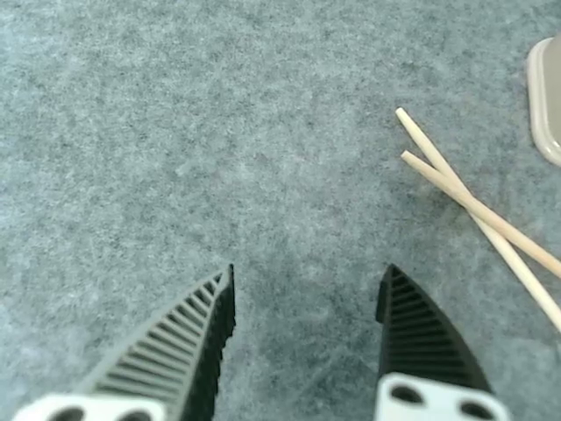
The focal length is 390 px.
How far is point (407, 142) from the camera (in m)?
0.164
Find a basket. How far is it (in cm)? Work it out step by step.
Pixel: (547, 96)
Edge pixels: (543, 39), (543, 155)
Span in pixels = 155 - 39 = 116 px
True span ≈ 5.0 cm
Distance = focal length × true span / span in pixels = 390 × 5.0 / 116 = 16.8 cm
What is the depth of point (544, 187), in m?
0.160
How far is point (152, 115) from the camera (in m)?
0.164
